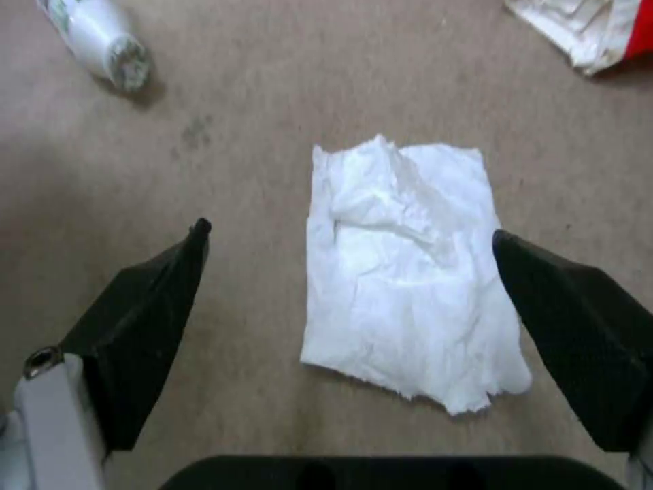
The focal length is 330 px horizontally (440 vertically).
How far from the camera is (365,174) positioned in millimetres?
200

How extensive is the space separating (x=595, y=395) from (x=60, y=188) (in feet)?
1.01

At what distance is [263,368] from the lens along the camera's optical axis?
0.17 meters

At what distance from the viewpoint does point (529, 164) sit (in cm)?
19.9

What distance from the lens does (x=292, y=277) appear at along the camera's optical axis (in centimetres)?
18.9

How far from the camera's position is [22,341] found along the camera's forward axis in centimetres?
19.5

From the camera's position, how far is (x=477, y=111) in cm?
21.8

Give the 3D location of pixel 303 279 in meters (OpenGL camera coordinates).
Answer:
(-0.014, -0.013, -0.188)

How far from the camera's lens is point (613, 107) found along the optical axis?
0.21 metres

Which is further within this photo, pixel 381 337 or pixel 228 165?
pixel 228 165

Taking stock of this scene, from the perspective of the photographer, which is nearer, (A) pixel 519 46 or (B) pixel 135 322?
(B) pixel 135 322

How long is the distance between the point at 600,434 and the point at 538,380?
0.09 meters

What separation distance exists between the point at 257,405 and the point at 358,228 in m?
0.09

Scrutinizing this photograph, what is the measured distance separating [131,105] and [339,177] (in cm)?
18.2

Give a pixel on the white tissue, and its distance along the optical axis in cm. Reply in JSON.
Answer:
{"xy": [409, 272], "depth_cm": 17.9}

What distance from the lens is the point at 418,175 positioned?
0.654 ft

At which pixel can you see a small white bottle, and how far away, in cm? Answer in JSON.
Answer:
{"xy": [98, 33], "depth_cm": 27.0}

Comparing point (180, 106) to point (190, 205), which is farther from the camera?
point (180, 106)

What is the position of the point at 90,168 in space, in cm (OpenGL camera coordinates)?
(-17.4, 4.4, -24.2)
